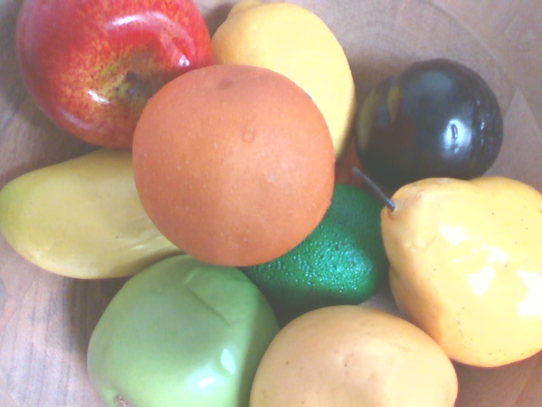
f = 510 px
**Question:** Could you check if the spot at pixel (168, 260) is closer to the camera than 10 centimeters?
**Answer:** No.

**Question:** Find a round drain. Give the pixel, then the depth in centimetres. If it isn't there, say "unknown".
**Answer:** unknown

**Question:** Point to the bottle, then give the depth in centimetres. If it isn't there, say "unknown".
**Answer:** unknown

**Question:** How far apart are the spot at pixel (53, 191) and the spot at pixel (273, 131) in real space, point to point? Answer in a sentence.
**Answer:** It comes to 11 centimeters.

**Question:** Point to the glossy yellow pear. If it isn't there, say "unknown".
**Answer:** (471, 270)

